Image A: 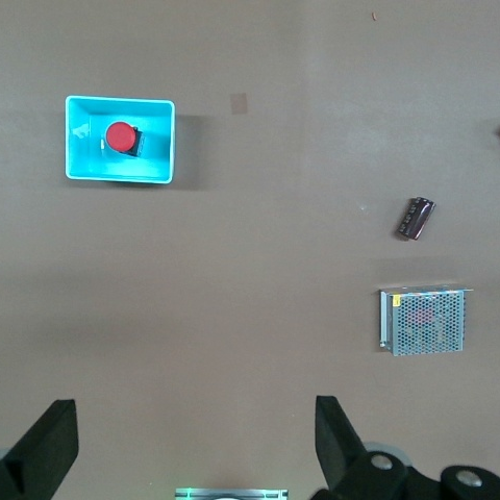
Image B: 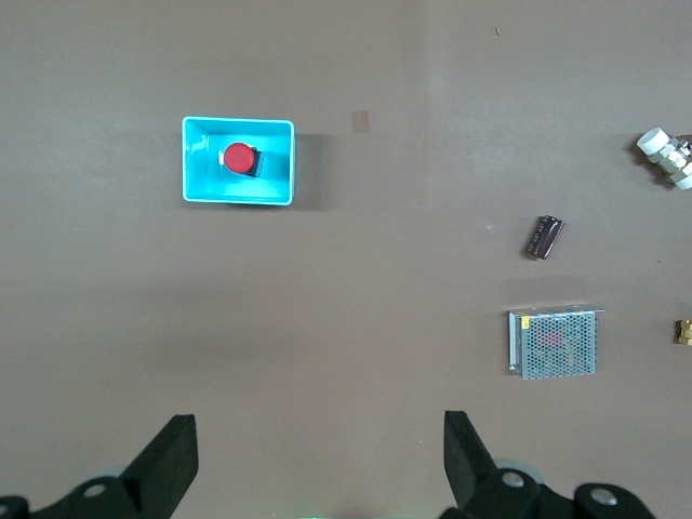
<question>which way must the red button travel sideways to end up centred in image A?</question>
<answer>right</answer>
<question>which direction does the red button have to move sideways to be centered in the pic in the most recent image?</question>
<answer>right</answer>
